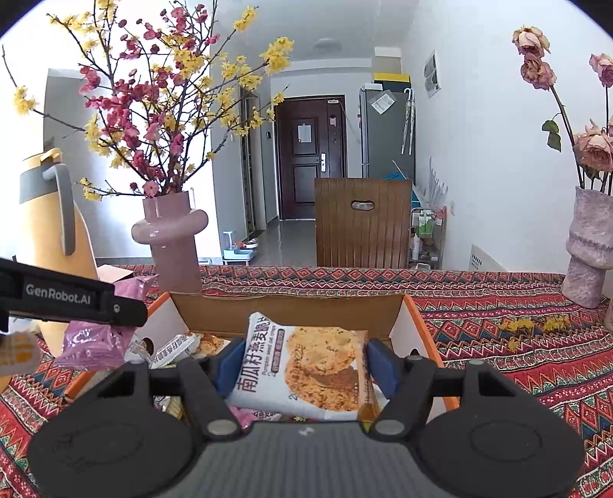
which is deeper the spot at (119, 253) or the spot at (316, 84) That would be the spot at (316, 84).
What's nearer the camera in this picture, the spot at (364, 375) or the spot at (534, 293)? The spot at (364, 375) is closer.
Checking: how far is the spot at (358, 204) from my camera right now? About 109 cm.
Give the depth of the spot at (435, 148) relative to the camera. About 192 cm from the camera.
